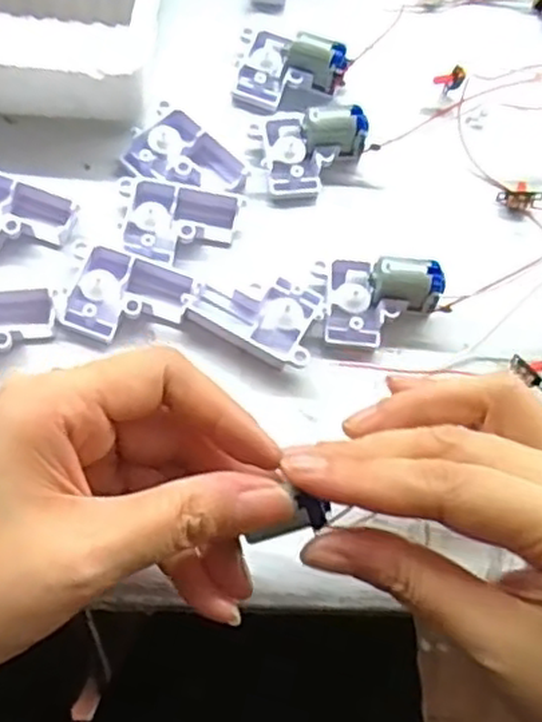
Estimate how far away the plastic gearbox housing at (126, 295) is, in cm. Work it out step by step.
Endpoints: (74, 282), (182, 321)
True size: about 4.6 cm
Size in the image = sqrt((182 - 74)^2 + (321 - 282)^2) = 115 px
Focal length: about 750 px
Distance = focal length * true size / size in the image = 750 * 4.6 / 115 = 30.0 cm
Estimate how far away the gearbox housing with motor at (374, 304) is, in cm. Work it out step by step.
Endpoints: (324, 292), (444, 292)
True size: about 4.8 cm
Size in the image = 444 - 324 = 120 px
Distance = focal length * true size / size in the image = 750 * 4.8 / 120 = 30.0 cm
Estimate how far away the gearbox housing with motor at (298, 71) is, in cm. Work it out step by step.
Endpoints: (238, 68), (348, 68)
True size: about 5.0 cm
Size in the image = 348 - 238 = 110 px
Distance = focal length * true size / size in the image = 750 * 5.0 / 110 = 34.1 cm
